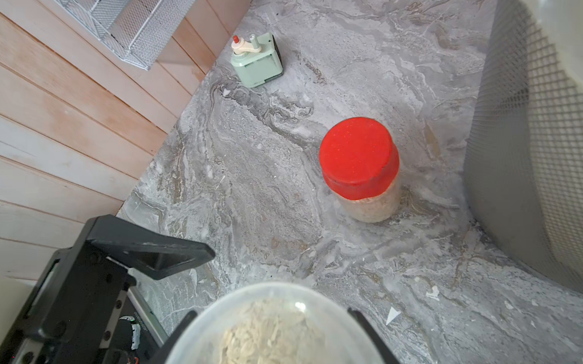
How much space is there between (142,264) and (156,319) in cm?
31.8

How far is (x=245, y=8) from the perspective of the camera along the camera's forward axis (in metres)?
0.69

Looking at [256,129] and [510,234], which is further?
[256,129]

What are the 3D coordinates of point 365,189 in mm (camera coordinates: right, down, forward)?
(64, 6, 228)

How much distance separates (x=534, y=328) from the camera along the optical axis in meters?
0.24

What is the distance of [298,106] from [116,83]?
41.0cm

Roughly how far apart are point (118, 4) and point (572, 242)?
64.3cm

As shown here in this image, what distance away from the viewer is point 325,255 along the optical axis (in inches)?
13.37

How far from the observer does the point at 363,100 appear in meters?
0.40

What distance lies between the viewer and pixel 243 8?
68.4cm

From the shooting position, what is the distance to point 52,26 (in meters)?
0.42

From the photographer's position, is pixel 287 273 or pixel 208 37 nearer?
pixel 287 273

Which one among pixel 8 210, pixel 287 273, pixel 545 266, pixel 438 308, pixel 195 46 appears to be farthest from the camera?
pixel 195 46

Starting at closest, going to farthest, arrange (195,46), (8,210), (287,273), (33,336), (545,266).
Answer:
(33,336), (545,266), (287,273), (8,210), (195,46)

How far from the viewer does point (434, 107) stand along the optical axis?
35.5cm

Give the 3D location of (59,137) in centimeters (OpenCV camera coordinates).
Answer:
(-47.6, -8.5, 48.7)

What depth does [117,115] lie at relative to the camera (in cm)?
55.2

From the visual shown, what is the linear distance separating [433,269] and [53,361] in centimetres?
32.5

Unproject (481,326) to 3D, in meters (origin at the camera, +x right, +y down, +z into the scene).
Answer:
(0.184, 0.132, 0.259)

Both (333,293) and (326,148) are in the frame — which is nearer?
(326,148)

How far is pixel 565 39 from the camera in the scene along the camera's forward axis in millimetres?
78

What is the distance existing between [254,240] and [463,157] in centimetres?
29.7

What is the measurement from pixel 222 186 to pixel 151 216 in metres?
0.18
